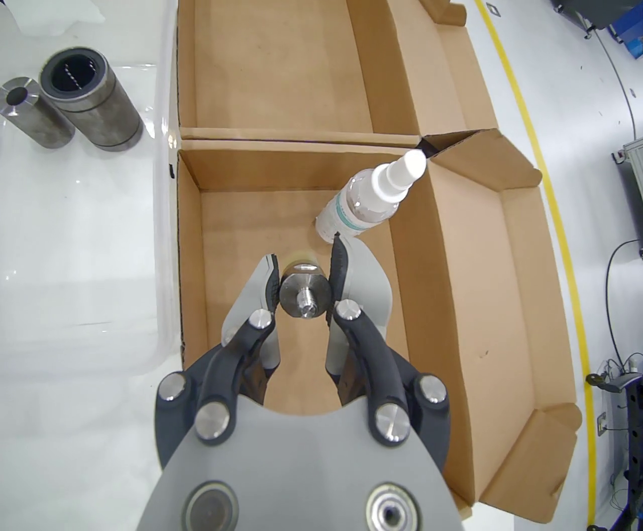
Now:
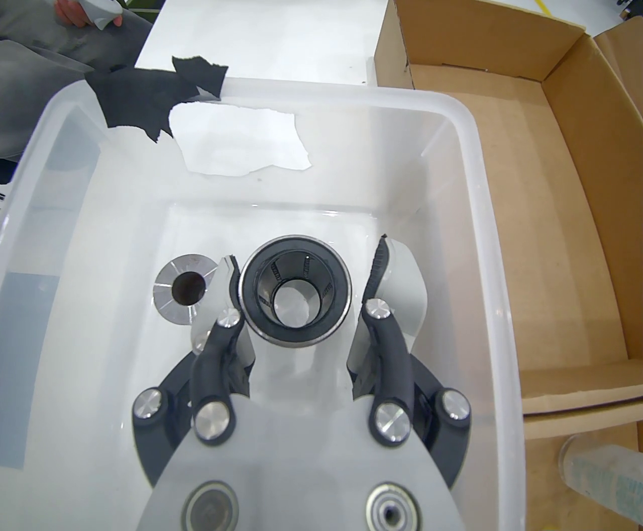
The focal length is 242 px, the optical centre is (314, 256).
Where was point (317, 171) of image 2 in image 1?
[112, 24]
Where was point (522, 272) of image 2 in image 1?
[294, 108]
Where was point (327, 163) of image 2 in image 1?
[114, 15]
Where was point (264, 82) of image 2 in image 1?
out of view
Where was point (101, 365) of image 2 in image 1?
out of view
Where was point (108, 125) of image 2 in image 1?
out of view
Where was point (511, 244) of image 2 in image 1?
[287, 90]
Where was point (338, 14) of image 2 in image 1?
out of view
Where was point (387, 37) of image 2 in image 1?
out of view
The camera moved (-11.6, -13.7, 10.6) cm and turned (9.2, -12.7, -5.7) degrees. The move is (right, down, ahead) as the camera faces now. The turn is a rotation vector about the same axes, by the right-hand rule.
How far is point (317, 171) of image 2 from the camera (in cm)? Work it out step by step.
In image 1: (112, 24)
Lens distortion: too large to triangulate
Depth ≈ 15.8 cm
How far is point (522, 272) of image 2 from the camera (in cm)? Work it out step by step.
In image 1: (294, 108)
Lens distortion: too large to triangulate
Depth ≈ 18.8 cm
